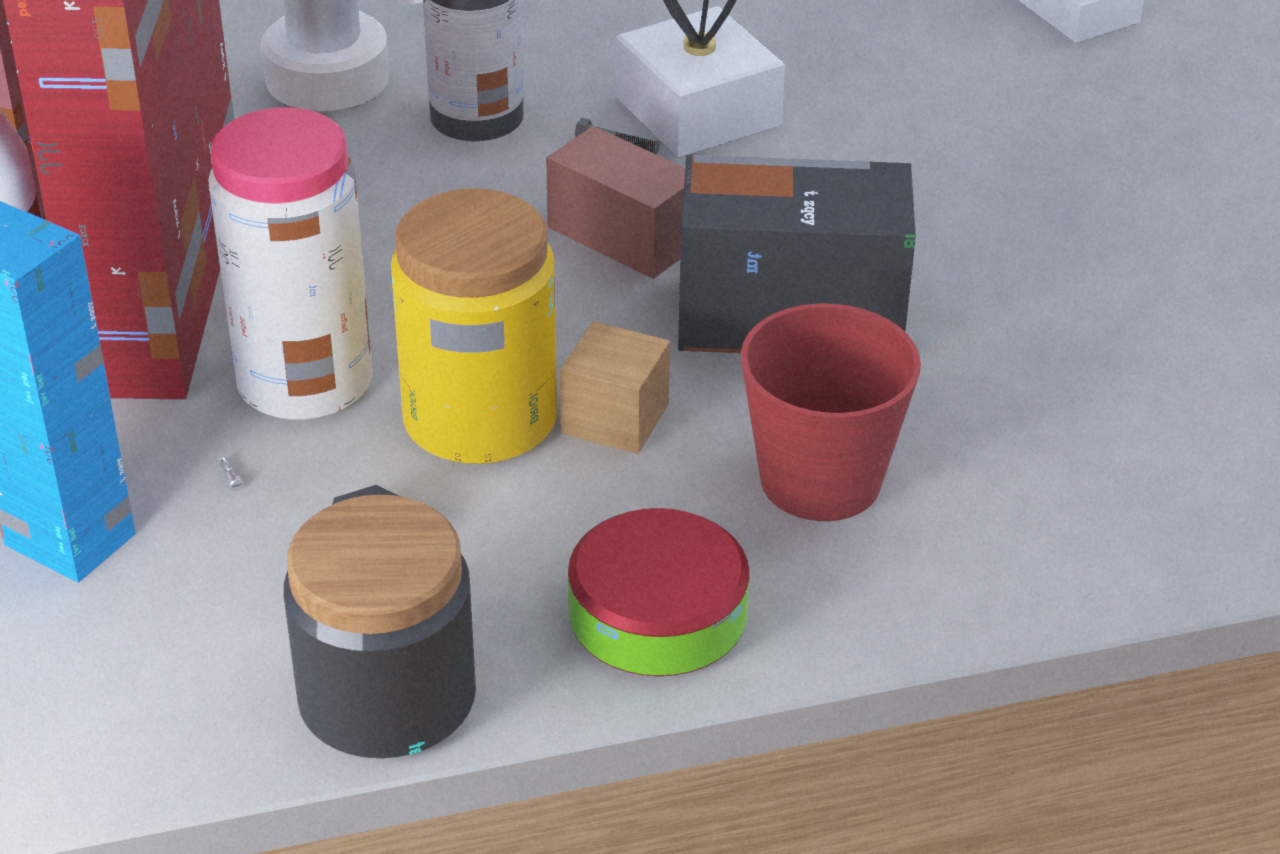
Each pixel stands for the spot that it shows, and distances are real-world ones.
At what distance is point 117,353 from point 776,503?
0.351 metres

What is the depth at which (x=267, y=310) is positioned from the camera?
3.731 ft

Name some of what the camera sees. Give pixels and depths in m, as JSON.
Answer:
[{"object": "block", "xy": [617, 200], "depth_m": 1.271}, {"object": "box", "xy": [55, 406], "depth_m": 1.034}]

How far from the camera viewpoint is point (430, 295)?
1.099m

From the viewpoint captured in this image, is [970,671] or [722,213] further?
[722,213]

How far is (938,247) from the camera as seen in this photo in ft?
4.305

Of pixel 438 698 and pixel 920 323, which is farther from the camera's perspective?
pixel 920 323

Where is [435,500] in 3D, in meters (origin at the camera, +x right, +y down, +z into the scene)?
(-0.103, 0.037, 1.145)

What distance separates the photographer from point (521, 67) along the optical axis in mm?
1385

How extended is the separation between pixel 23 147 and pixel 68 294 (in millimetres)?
149

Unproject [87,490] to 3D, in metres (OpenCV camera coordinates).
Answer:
(-0.261, 0.030, 1.077)

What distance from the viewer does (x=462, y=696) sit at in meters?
1.015

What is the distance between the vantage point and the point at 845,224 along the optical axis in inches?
46.67

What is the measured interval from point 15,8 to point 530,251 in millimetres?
263

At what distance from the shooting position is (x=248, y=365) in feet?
3.840

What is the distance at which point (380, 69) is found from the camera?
141.5 centimetres

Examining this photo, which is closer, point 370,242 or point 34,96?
point 34,96

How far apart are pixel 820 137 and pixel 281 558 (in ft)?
1.543
